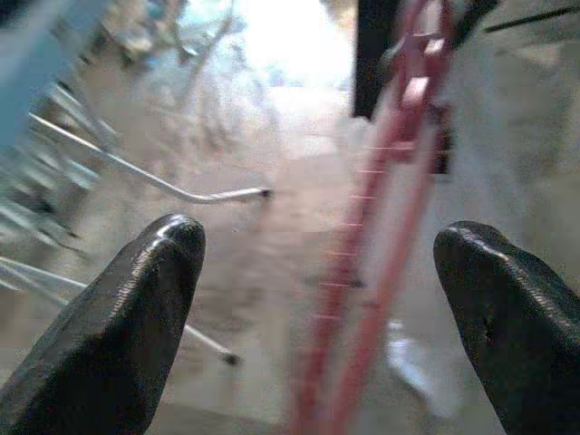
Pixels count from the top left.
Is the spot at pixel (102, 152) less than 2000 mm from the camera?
yes
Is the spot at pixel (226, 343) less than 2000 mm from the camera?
yes
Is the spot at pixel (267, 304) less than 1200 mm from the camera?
yes
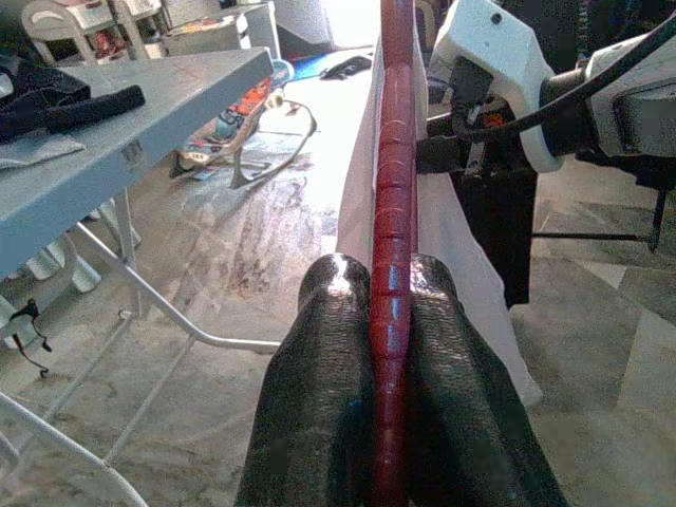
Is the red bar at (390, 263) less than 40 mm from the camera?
no
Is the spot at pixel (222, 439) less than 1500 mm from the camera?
yes
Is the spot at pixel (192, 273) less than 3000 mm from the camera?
yes
